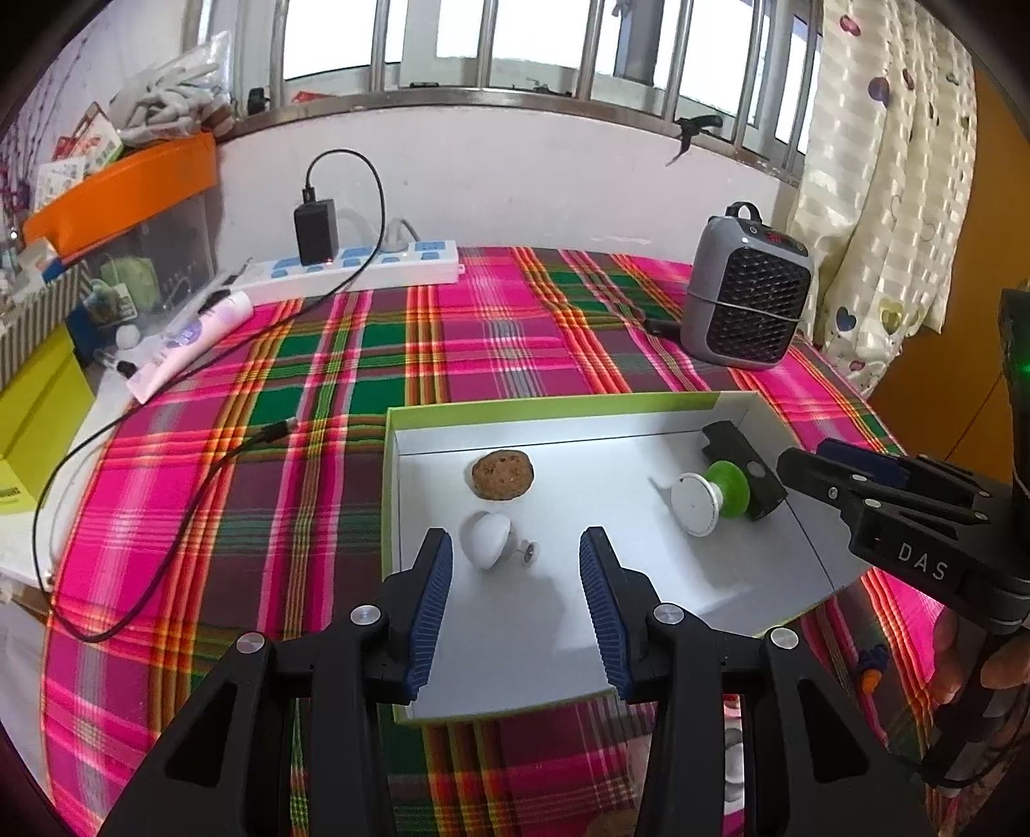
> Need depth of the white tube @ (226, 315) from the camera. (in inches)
11.1 in or so.
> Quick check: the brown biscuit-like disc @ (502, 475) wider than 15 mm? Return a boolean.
true
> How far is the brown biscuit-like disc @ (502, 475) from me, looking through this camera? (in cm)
I'd say 18.5 cm.
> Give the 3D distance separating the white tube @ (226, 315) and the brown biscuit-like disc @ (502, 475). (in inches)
I get 12.0 in.
